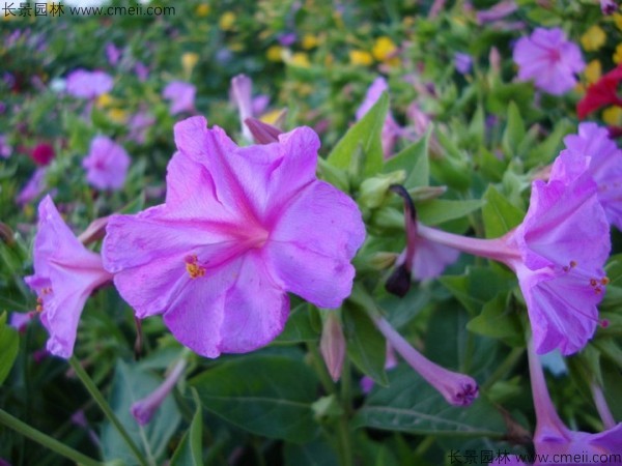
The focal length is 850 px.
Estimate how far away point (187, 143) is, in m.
0.09
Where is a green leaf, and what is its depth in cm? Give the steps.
Pixel: (425, 410)
Edge pixels: (367, 400), (504, 424)
Apparent span = √((504 − 367)² + (424 − 400)²) = 139 px
Actual span ≈ 1.8 cm
Depth = focal length × actual span ÷ apparent span = 850 × 1.8 ÷ 139 = 11.0 cm
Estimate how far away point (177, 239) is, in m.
0.09
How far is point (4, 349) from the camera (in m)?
0.10
